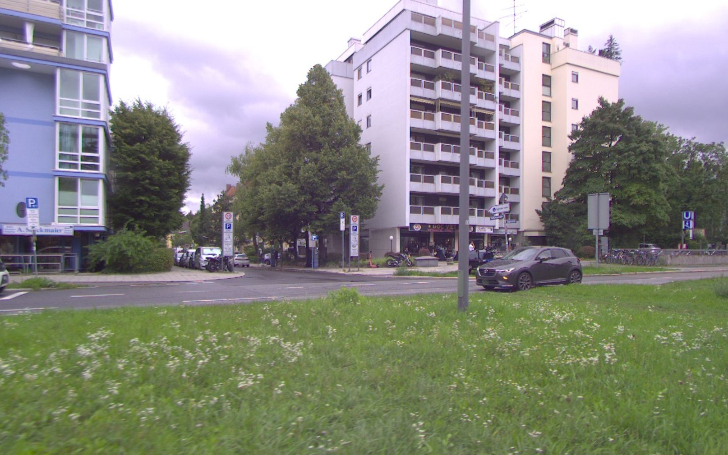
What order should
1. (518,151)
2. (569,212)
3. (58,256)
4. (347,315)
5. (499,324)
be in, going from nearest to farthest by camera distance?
(499,324) → (347,315) → (58,256) → (569,212) → (518,151)

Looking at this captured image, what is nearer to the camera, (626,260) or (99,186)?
(99,186)

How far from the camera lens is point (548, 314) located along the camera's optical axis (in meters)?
6.95

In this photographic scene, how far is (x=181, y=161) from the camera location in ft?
91.7

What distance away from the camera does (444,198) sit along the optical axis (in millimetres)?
44467

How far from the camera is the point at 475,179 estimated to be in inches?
1737

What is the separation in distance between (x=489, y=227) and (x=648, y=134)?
15.9 meters

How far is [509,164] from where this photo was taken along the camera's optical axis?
5028 centimetres

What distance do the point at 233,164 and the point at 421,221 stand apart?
109 ft

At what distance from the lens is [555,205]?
1778 inches

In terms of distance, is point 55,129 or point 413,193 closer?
point 55,129

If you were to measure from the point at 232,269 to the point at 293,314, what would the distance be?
20.5 metres

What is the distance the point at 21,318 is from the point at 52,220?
1951 centimetres

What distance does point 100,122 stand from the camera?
78.0 ft

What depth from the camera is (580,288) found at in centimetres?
1288

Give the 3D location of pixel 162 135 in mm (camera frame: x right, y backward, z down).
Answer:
(-11967, -25990, -5208)

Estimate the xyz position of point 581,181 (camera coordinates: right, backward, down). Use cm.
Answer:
(2162, -4541, -436)

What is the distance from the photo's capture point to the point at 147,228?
2870 cm

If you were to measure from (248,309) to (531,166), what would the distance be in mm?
48839

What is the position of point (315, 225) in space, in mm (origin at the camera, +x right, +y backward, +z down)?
(-4249, -38222, -147)

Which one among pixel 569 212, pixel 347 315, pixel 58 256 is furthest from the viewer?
pixel 569 212

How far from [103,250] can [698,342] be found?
24643 millimetres

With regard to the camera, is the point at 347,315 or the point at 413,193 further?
the point at 413,193
